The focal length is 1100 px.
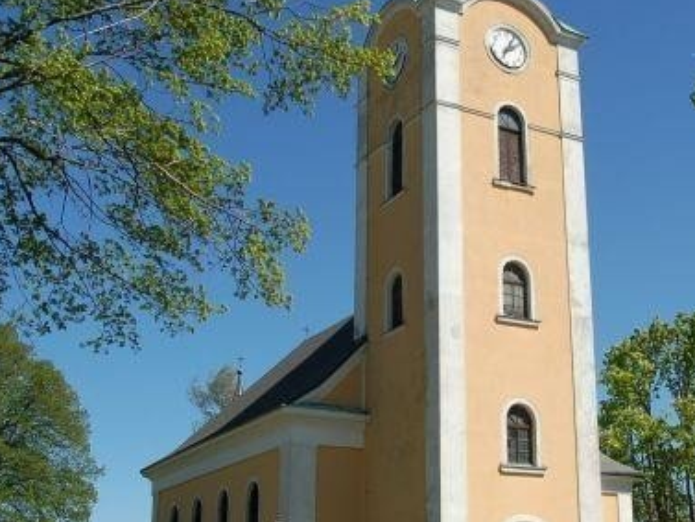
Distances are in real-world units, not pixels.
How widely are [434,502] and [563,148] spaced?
9868 millimetres

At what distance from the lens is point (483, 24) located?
90.8ft

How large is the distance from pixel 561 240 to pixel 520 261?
1473mm

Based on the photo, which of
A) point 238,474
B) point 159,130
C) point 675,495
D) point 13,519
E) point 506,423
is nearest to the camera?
point 159,130

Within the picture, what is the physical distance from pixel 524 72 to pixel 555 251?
190 inches

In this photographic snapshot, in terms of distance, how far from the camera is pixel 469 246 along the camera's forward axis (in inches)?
1004

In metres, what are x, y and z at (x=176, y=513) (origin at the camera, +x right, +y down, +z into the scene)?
(-5.37, 8.00, 35.61)

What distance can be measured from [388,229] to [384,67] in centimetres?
991

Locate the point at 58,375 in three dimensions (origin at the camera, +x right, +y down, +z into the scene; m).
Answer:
(-12.50, 4.97, 49.46)

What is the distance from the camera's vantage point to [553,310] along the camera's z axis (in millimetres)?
26006

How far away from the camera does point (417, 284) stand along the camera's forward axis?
25.8m

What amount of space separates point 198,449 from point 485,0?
15418mm

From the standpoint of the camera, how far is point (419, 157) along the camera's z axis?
26.8 metres

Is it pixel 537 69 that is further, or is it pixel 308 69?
pixel 537 69

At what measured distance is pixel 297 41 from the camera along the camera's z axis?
1770cm

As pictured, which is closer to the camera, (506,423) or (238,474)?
(506,423)

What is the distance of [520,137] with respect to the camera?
27.4 meters

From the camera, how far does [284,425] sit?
2622cm

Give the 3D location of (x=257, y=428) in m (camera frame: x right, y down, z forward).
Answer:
(-2.23, 4.20, 27.91)

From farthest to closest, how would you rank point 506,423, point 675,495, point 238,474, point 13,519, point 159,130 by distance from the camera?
point 13,519 > point 675,495 > point 238,474 > point 506,423 > point 159,130

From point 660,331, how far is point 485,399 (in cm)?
1829

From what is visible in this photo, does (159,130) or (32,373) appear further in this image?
(32,373)

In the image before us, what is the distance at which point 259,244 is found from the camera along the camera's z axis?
687 inches
